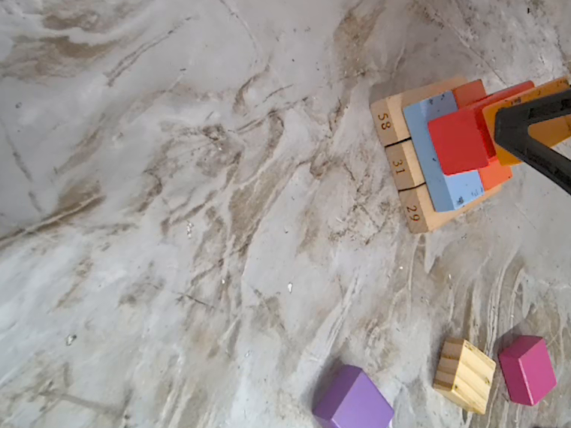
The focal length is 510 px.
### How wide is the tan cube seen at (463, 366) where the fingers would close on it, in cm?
3.4 centimeters

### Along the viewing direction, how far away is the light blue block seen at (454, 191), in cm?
28.7 centimeters

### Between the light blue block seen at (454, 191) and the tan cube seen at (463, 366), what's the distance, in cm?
9.3 centimeters

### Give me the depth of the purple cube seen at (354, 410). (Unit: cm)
24.7 centimeters

